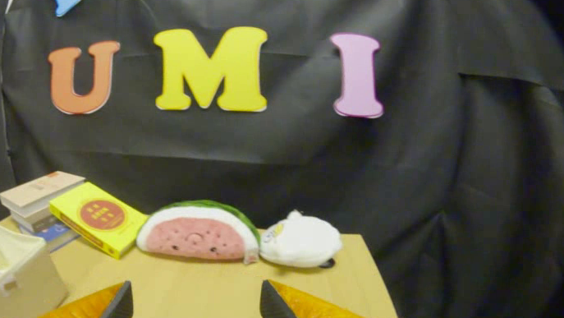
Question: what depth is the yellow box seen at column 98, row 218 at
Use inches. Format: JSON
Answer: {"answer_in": 21.0}

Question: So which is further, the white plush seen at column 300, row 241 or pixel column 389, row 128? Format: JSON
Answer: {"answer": "pixel column 389, row 128"}

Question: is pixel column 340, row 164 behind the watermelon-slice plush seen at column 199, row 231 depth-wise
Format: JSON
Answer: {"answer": true}

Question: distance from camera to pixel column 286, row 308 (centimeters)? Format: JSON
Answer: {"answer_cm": 11.0}

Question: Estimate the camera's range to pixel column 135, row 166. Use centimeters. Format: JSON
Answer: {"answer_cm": 78.8}

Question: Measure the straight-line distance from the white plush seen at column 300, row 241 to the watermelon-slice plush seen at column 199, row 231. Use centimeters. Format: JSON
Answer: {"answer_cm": 22.8}

